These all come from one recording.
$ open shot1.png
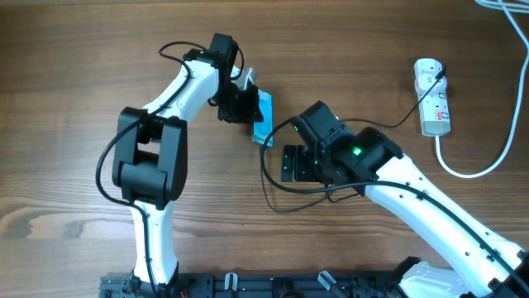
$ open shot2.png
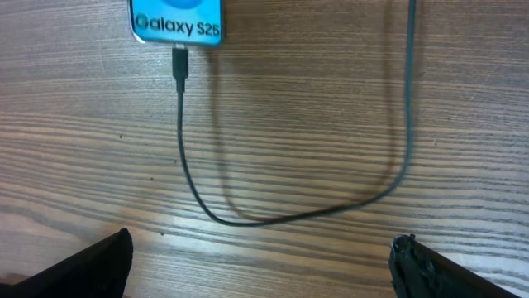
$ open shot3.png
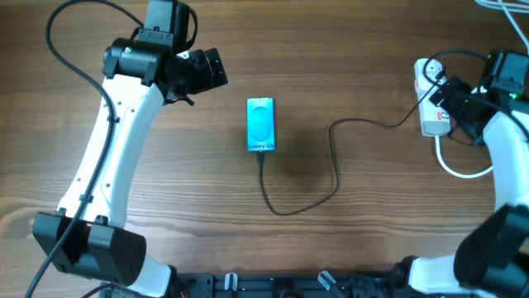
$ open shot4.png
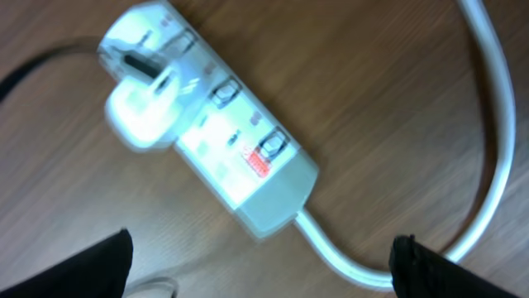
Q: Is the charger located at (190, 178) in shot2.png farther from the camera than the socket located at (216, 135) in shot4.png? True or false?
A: True.
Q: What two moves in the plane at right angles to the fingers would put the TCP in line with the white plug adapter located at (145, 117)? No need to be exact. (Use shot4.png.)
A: 0.08 meters left; 0.01 meters up.
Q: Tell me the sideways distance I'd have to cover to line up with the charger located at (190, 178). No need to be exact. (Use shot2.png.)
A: 0.07 meters left.
